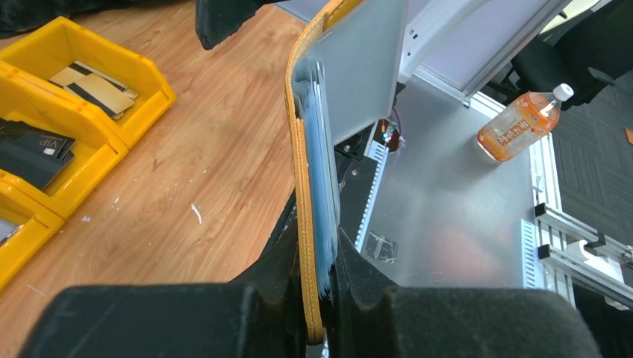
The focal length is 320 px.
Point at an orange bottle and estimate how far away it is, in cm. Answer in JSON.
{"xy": [524, 123], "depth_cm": 66.9}
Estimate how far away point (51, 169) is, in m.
0.412
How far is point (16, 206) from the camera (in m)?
0.354
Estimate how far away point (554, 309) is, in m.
0.033
